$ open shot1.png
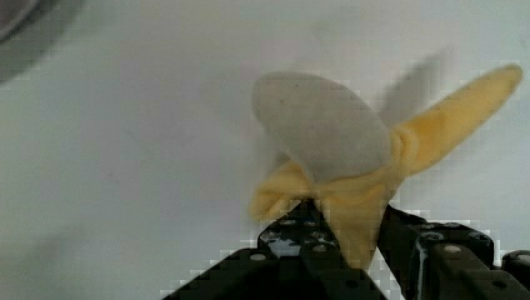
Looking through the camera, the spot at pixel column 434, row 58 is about 0.19 m away.
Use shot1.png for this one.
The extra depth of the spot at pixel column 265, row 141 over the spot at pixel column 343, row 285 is 0.10 m.
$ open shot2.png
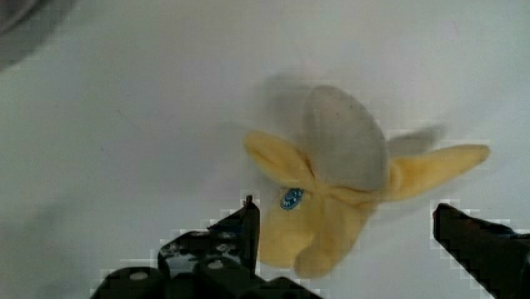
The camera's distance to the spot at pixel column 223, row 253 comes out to 0.11 m.
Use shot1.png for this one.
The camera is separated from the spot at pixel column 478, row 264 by 0.10 m.
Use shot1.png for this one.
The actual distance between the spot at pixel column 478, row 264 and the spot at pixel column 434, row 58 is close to 0.12 m.
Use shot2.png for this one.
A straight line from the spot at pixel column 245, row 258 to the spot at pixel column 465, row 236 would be 0.09 m long.
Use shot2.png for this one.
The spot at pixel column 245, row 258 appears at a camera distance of 0.12 m.
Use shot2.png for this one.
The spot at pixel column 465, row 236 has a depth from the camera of 0.14 m.
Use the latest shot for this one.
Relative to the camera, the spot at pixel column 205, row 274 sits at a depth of 0.10 m.
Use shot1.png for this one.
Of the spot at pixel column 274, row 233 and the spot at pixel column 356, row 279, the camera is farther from the spot at pixel column 274, row 233.
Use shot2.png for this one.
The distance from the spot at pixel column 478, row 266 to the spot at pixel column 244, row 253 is 0.08 m.
